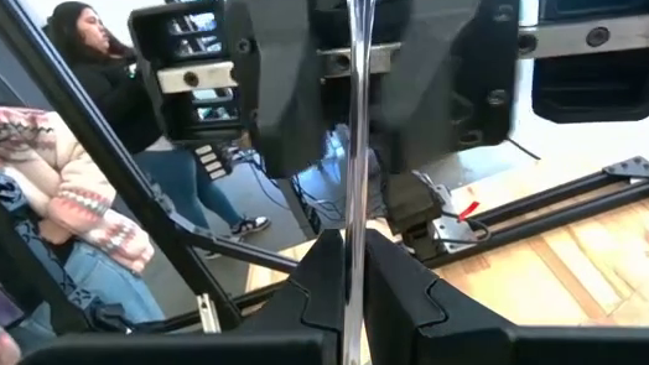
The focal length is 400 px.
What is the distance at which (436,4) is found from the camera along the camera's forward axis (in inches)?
4.20

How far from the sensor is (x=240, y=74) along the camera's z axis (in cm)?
13.8

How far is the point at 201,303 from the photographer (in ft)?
2.208

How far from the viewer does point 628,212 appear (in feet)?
1.989

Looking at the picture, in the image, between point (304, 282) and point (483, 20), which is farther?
point (483, 20)

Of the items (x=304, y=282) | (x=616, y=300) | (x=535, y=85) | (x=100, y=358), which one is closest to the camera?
(x=100, y=358)

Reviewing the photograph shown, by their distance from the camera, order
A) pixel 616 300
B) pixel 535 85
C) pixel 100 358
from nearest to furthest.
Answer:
pixel 100 358
pixel 535 85
pixel 616 300

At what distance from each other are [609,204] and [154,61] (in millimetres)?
687

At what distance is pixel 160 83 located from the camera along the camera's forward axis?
16.3 cm

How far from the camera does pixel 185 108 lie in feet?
0.574

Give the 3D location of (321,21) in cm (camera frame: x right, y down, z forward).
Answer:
(-0.1, -5.8, 14.4)

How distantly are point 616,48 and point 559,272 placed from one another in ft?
1.742

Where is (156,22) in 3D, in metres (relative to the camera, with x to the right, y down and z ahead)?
(-0.066, -0.063, 0.157)

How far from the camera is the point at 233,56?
136mm

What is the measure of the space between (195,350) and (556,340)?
0.103 ft

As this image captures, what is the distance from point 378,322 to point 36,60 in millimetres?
562

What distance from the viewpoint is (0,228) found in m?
0.654

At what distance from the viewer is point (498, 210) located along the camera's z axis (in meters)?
0.691

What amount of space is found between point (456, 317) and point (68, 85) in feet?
1.872

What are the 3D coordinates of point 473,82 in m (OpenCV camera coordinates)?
(0.045, -0.031, 0.123)

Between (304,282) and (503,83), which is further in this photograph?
(503,83)

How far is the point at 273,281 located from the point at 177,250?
22.4 cm

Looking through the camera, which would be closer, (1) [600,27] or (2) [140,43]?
(1) [600,27]
